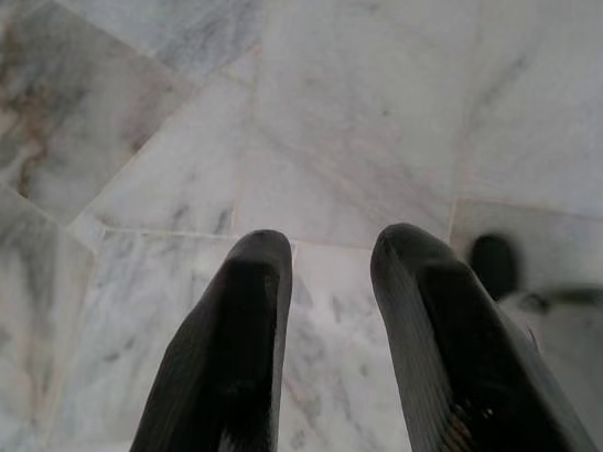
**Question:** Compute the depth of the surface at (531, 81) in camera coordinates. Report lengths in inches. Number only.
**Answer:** 24.7

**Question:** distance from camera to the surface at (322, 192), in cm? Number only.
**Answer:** 68.4

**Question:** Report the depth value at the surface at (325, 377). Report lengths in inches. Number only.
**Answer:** 27.1

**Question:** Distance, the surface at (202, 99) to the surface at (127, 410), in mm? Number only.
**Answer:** 533

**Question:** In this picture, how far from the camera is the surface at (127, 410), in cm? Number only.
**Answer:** 75.7

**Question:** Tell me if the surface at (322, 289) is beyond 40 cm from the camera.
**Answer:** yes

